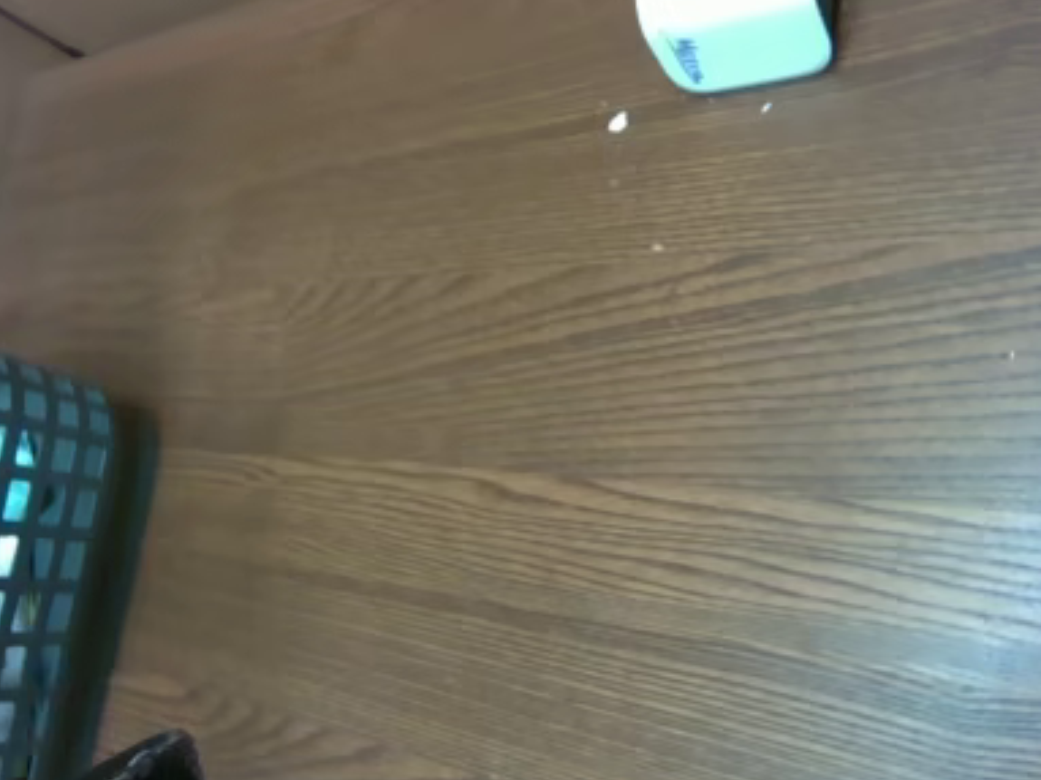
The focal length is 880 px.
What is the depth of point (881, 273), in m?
0.41
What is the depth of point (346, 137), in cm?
62.8
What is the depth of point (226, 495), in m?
0.62
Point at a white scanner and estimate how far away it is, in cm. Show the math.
Location: (735, 25)
Edges: (645, 32), (833, 32)
Size in pixels = 833 - 645 = 188 px
Physical size ~ 9.1 cm
Depth = focal length * physical size / size in pixels = 880 * 9.1 / 188 = 42.6 cm
